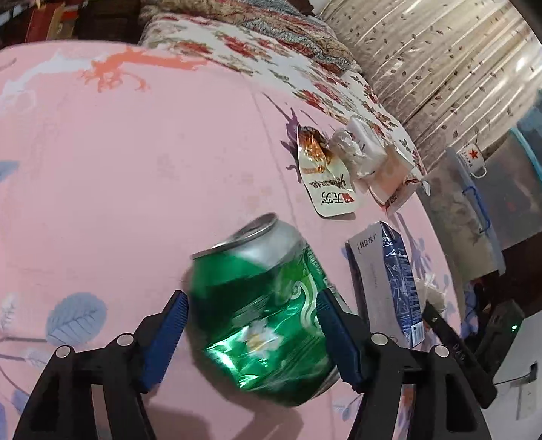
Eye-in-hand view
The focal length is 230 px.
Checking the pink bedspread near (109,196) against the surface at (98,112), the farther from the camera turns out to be the surface at (98,112).
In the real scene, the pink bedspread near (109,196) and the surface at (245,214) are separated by eleven centimetres, point to point.
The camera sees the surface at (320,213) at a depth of twenty-four centimetres.
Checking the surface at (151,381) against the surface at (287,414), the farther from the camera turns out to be the surface at (287,414).
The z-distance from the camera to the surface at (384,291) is nineteen centimetres.
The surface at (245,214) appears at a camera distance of nineteen centimetres.
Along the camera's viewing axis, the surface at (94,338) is eight centimetres out.
